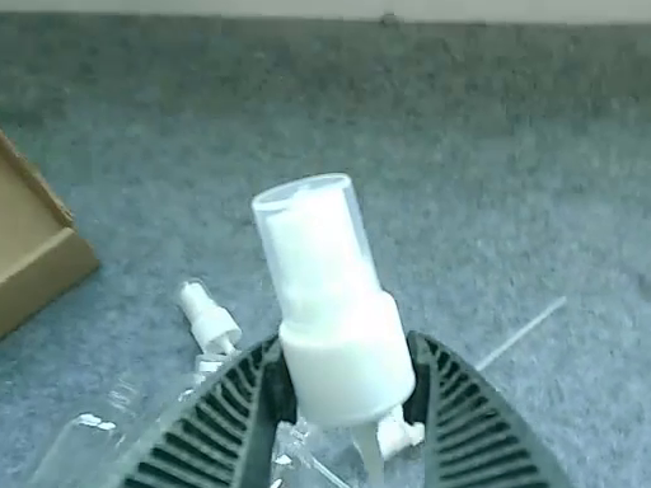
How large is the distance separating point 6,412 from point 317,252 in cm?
28.0

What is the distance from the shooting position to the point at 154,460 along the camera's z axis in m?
0.09

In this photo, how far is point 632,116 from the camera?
38.4 centimetres

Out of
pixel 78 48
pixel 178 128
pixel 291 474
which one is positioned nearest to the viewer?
pixel 291 474

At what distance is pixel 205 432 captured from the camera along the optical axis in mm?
96

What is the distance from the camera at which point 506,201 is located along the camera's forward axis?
358 mm

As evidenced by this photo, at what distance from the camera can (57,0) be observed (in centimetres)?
45.4

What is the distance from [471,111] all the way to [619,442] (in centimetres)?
22.8

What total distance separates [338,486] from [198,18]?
13.89 inches

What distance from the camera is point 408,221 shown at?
1.167 feet

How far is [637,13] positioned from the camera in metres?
0.42

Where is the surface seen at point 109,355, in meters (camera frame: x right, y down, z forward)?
(-0.119, 0.062, 0.326)

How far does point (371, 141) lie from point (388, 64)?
71 millimetres

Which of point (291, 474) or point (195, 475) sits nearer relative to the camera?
point (195, 475)

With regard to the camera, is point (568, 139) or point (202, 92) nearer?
point (568, 139)

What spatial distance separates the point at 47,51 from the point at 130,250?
0.19 m

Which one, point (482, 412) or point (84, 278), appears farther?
point (84, 278)

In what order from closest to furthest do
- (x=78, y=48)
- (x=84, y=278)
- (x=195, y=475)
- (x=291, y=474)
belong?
1. (x=195, y=475)
2. (x=291, y=474)
3. (x=84, y=278)
4. (x=78, y=48)

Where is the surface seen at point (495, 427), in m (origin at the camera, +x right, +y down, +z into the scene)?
(0.029, 0.031, 0.096)

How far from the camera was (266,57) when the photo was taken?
1.400 feet

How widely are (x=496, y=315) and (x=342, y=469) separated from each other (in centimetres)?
11.9

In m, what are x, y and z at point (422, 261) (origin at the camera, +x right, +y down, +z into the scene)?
(0.059, 0.010, 0.342)

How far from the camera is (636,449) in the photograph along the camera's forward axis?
28.2 cm
